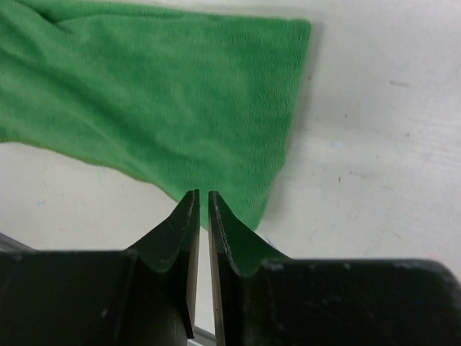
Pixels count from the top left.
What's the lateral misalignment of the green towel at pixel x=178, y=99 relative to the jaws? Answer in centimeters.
1.6 left
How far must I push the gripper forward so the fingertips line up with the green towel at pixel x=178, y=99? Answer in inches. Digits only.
3.2
